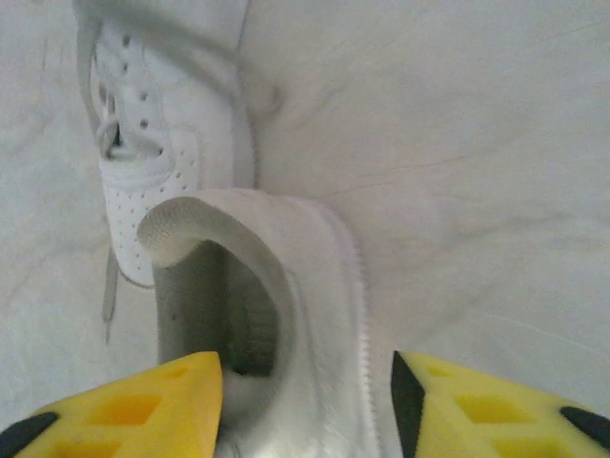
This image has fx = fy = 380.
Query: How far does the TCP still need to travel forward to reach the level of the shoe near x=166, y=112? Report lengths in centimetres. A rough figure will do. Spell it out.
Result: Twelve centimetres.
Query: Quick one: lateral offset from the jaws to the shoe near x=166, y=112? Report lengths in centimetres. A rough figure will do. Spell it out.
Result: Left: seven centimetres.
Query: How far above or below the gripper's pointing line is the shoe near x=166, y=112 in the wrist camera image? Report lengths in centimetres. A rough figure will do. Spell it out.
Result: Up: four centimetres.
